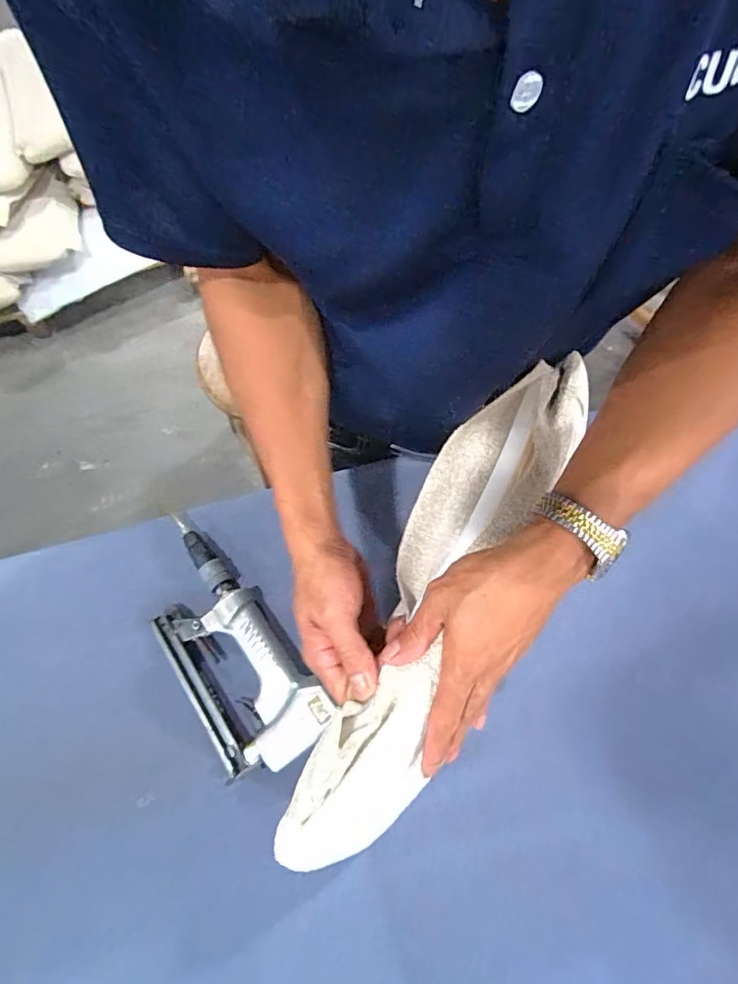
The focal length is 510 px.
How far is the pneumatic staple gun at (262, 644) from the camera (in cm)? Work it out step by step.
Edge pixels: (174, 518), (317, 740)
Real span ~ 26.7 cm
Span in pixels = sqrt((317 - 174)**2 + (740 - 518)**2) = 264 px
Distance = focal length * real span / span in pixels = 510 * 26.7 / 264 = 51.6 cm
